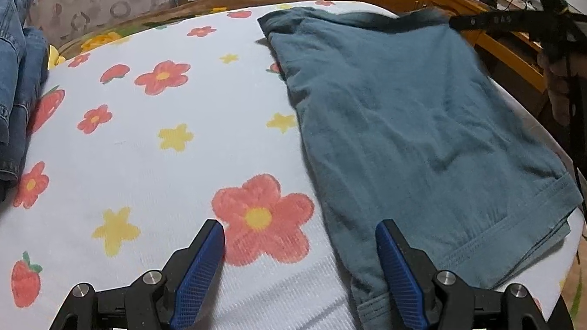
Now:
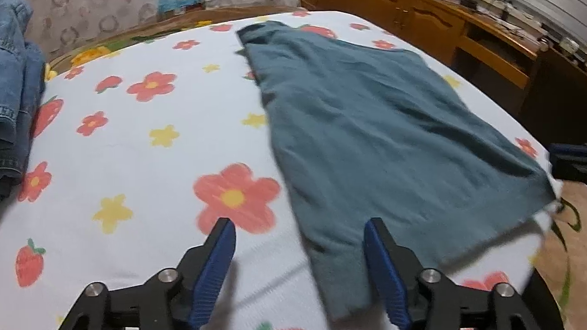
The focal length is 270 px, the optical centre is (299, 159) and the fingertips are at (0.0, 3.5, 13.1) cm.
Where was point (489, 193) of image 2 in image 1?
[523, 202]
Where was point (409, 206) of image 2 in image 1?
[451, 225]
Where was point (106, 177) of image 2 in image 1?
[108, 185]
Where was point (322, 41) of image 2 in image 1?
[352, 32]
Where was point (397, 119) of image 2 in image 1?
[437, 124]
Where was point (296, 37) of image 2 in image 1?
[325, 27]
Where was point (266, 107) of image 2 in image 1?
[296, 106]
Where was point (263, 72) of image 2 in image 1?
[291, 65]
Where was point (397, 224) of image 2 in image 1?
[439, 246]
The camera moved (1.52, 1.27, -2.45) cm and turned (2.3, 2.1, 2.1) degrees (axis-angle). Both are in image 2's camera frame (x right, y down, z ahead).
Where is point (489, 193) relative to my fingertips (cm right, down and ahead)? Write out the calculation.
In image 1: (523, 202)
Lens distortion: too large to triangulate
Depth ≈ 16.5 cm
Right of the camera ≈ 14.3 cm
Down from the camera ≈ 2.6 cm
From the fingertips = (right, down, depth) − fingertips = (14.3, 2.6, 16.5) − (0.0, 3.5, 13.1) = (14.3, -0.9, 3.4) cm
If I closed now, would that point be between the fingertips? no
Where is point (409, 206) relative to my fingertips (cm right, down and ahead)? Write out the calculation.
In image 1: (451, 225)
Lens distortion: too large to triangulate
Depth ≈ 15.4 cm
Right of the camera ≈ 6.7 cm
Down from the camera ≈ 2.9 cm
From the fingertips = (right, down, depth) − fingertips = (6.7, 2.9, 15.4) − (0.0, 3.5, 13.1) = (6.7, -0.6, 2.3) cm
If I closed now, would that point be between the fingertips? no
